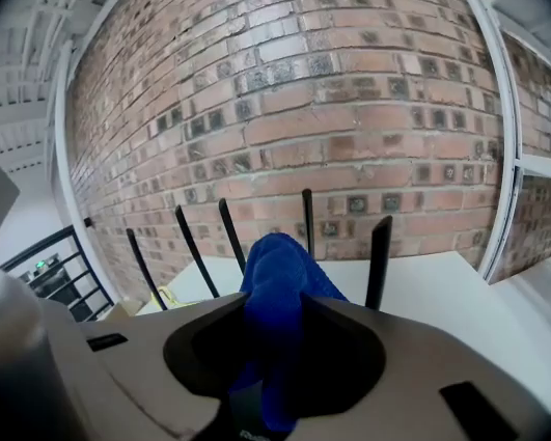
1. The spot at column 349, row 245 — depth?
The camera is 37.5 centimetres from the spot at column 349, row 245.
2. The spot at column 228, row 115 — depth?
The camera is 33.3 centimetres from the spot at column 228, row 115.
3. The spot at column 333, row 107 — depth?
The camera is 26.8 centimetres from the spot at column 333, row 107.
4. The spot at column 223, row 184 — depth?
The camera is 40.8 centimetres from the spot at column 223, row 184.
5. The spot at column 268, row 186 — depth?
The camera is 37.6 centimetres from the spot at column 268, row 186.
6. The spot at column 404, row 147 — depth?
The camera is 25.6 centimetres from the spot at column 404, row 147.
